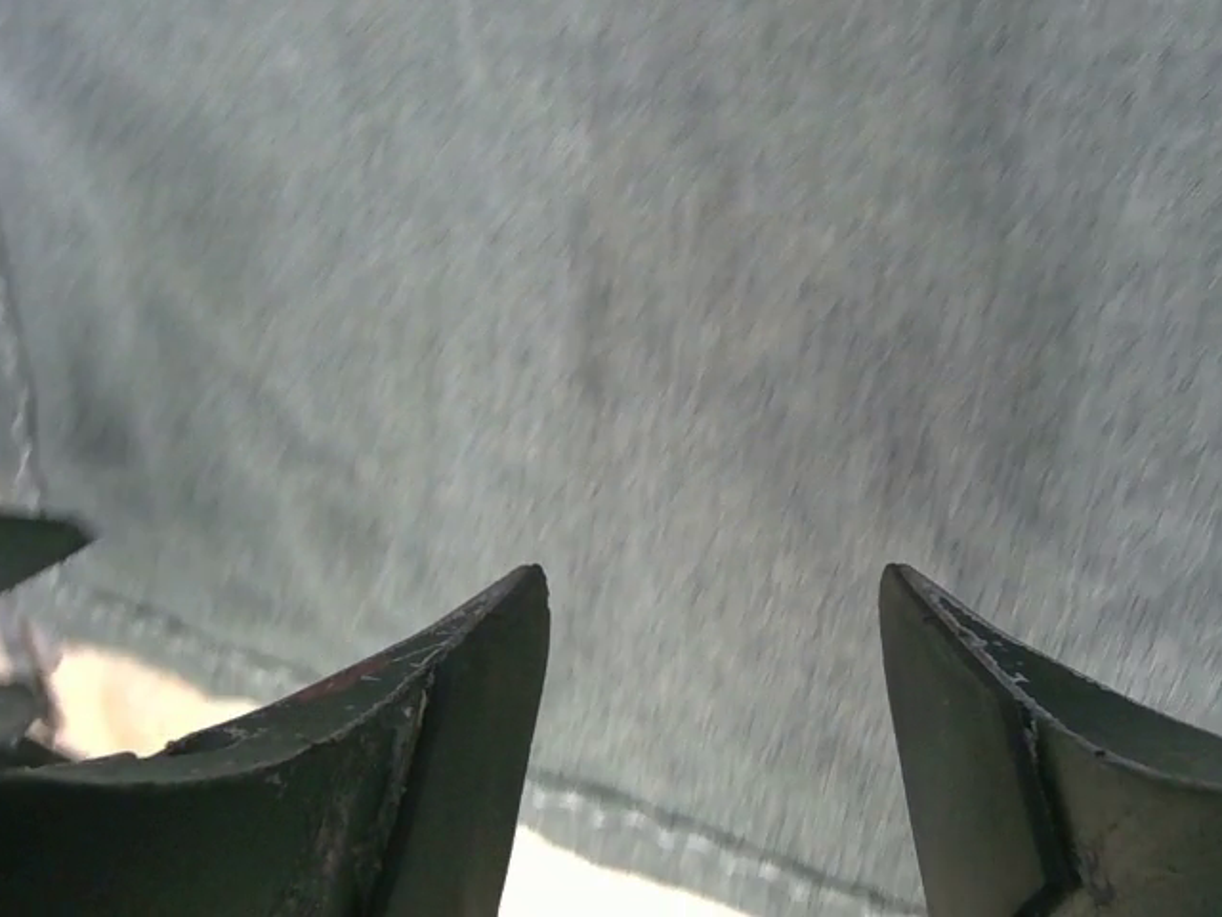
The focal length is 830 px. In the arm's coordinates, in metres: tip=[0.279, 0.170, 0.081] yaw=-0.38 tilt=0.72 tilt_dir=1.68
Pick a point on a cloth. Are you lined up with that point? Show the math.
Cloth: at (709, 304)
Where the gripper would land if lowered straight down: (821, 485)
Error right in the picture ≈ -0.030 m
Error up in the picture ≈ 0.044 m
Picture right, in the arm's axes = (cos(yaw), sin(yaw)) = (cos(-0.38), sin(-0.38)) = (0.929, -0.371)
Picture up, in the arm's axes = (-sin(yaw), cos(yaw)) = (0.371, 0.929)
Move = error right × picture right + error up × picture up = -0.030 × (0.929, -0.371) + 0.044 × (0.371, 0.929) = (-0.012, 0.052) m
Goal = tip + move = (0.279, 0.170) + (-0.012, 0.052) = (0.267, 0.222) m
Distance to move = √((-0.012)² + 0.052²) = 0.053 m
Lined up (within 0.02 m)? 0.053 ≥ 0.02, so no
